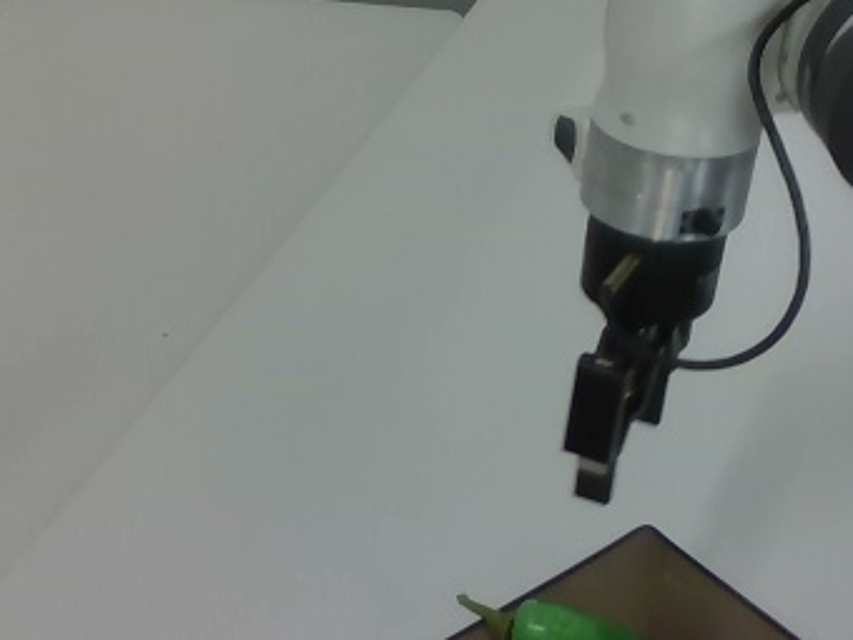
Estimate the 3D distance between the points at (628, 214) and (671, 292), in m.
0.052
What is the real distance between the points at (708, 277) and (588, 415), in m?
0.096
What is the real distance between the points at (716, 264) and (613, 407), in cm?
9.3
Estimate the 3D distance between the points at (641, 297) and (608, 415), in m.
0.064
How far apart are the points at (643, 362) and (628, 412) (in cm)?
2.9
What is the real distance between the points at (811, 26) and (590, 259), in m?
0.168
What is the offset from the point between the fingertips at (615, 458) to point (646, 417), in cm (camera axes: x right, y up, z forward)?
2.2, 2.3, 3.1
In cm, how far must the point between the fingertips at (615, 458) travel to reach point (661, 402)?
4.8
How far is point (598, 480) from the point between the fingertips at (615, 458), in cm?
6.1
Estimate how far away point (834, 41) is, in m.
0.698
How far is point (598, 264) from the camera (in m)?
0.807
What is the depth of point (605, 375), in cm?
79.5
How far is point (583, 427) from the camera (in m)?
0.838
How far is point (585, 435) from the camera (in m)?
0.831
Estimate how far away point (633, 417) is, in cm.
83.2
